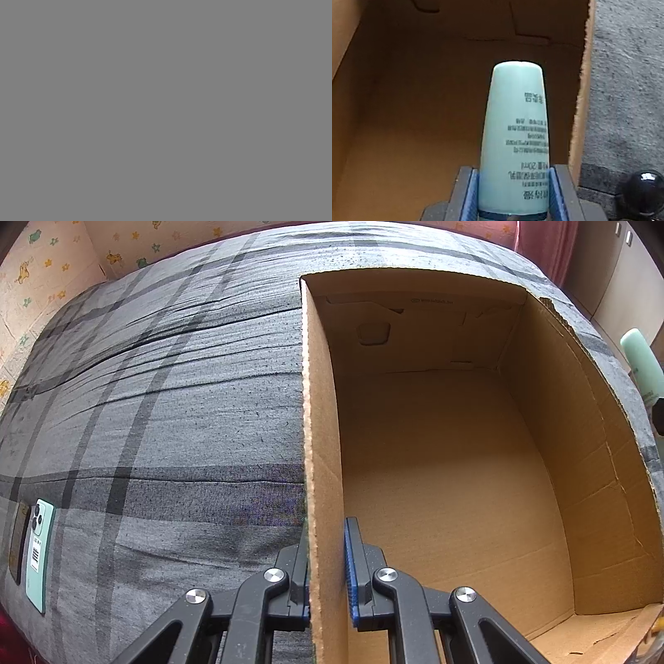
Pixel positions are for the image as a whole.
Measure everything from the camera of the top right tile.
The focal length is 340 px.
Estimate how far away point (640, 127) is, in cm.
28.8
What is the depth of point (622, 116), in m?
0.292
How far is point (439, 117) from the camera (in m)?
0.310
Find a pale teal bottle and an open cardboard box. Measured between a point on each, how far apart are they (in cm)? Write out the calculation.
Pale teal bottle: at (515, 147), depth ~ 11.4 cm
Open cardboard box: at (432, 103), depth ~ 31.7 cm
Gap across the image ~ 7.8 cm
Depth gap = 31.7 - 11.4 = 20.3 cm
Straight-line distance = sqrt(gap across the image**2 + depth gap**2) = sqrt(7.8**2 + 20.3**2) = 21.7 cm
